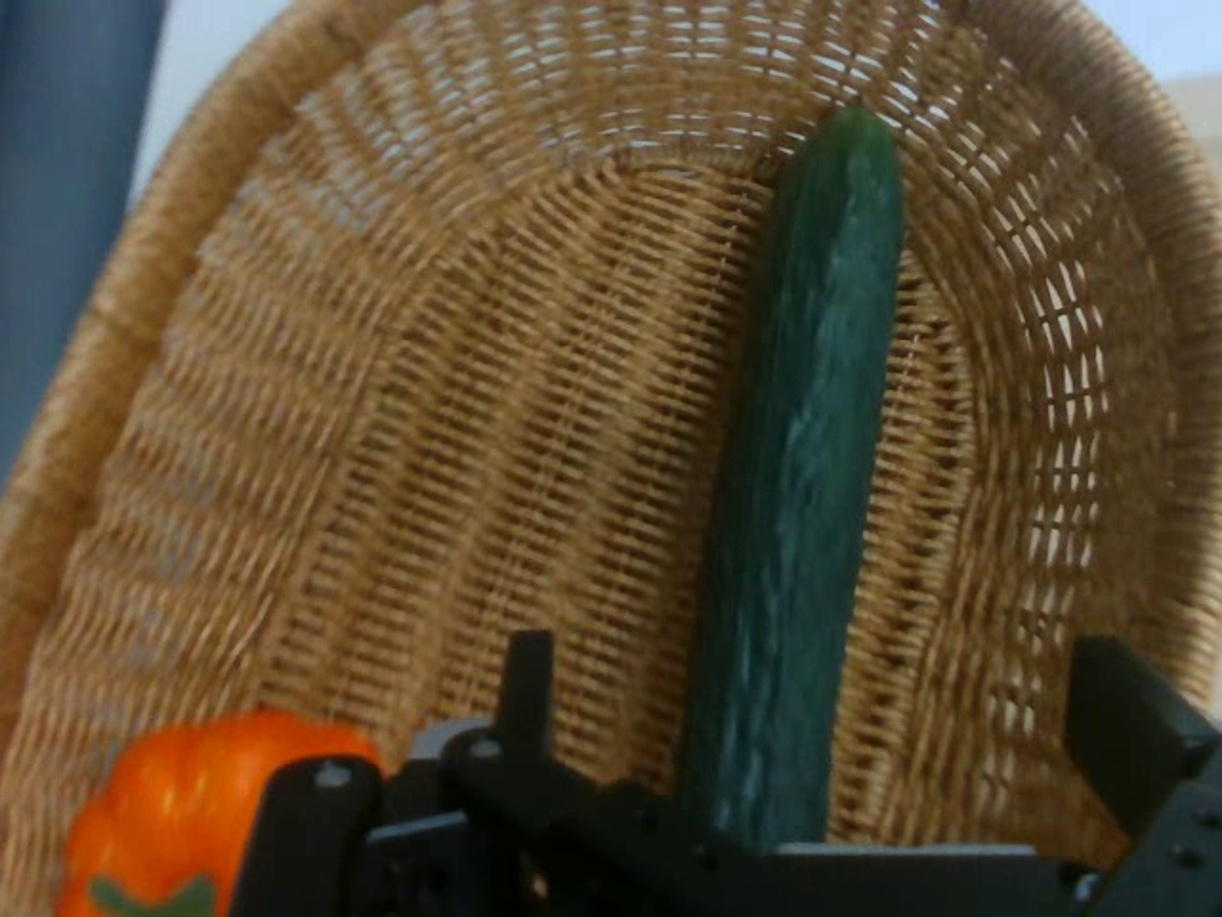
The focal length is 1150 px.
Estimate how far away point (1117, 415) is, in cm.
28.4
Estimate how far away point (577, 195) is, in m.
0.353
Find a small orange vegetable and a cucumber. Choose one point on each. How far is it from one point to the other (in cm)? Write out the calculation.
Small orange vegetable: pixel (193, 812), depth ≈ 26.1 cm
Cucumber: pixel (802, 497), depth ≈ 27.5 cm
Offset in the image plane ≈ 15.6 cm
Depth offset = 27.5 − 26.1 = 1.4 cm
Straight-line distance = √(offset in the image plane² + depth offset²) = √(15.6² + 1.4²) = 15.7 cm
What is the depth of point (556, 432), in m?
0.334
